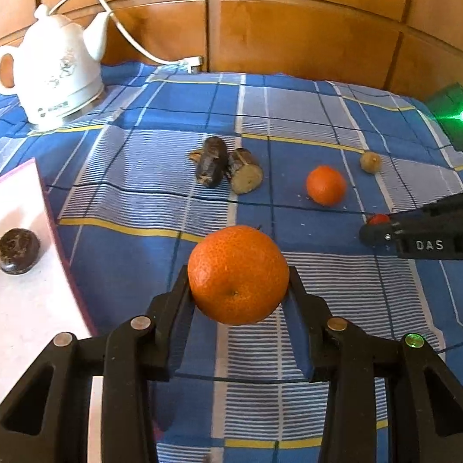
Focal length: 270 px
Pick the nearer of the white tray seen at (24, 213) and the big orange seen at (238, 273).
the big orange

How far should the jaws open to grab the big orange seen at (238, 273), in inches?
approximately 1.5in

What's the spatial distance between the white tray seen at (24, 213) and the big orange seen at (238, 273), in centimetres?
approximately 25.7cm

